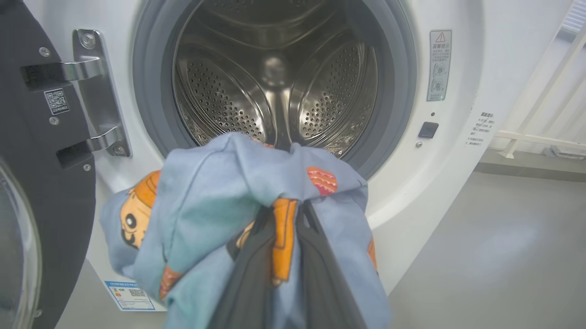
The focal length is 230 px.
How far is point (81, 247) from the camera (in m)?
0.238
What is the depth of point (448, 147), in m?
0.311
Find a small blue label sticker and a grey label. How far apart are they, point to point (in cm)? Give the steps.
Small blue label sticker: pixel (131, 297), depth ≈ 40.7 cm
Grey label: pixel (440, 37), depth ≈ 24.7 cm
Offset in the image plane ≈ 61.8 cm
Depth offset = 40.7 − 24.7 = 16.0 cm
Total distance = √(offset in the image plane² + depth offset²) = √(61.8² + 16.0²) = 63.8 cm
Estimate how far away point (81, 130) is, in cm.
21.5
